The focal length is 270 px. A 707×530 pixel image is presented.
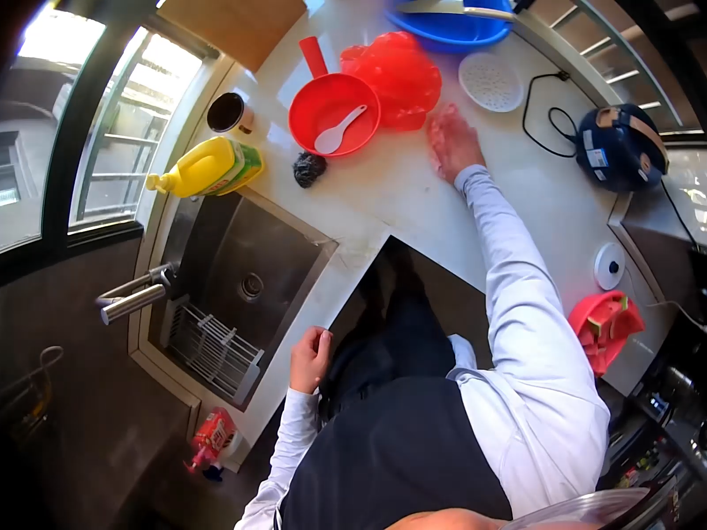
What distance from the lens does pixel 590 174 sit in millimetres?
477

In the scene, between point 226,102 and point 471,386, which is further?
point 226,102

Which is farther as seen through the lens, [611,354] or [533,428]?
[611,354]

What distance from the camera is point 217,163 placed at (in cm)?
40.5

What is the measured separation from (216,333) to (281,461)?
47.9 cm

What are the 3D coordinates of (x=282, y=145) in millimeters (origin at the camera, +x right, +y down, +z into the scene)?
(-177, -291, 603)

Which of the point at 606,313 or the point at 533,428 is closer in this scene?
the point at 533,428

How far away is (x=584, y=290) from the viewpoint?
576 mm

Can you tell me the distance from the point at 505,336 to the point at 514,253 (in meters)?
0.135

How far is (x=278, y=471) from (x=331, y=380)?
0.277 m

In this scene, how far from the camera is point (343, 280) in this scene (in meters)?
0.632

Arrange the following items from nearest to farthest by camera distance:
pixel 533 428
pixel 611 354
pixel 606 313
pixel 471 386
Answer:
1. pixel 533 428
2. pixel 471 386
3. pixel 606 313
4. pixel 611 354

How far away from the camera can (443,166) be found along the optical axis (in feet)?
1.745

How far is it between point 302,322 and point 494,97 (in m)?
0.739

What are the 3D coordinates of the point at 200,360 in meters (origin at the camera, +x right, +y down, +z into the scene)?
(-0.545, 0.330, 0.810)

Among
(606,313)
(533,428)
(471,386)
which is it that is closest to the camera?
(533,428)

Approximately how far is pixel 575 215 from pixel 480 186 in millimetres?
351

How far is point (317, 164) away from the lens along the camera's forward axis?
520mm

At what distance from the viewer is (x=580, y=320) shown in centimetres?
50.8

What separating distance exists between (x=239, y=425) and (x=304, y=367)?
0.629m

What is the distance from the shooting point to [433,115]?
0.529m

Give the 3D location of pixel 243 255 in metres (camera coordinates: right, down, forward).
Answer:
(-0.383, -0.034, 0.894)

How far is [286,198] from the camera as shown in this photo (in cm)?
61.1
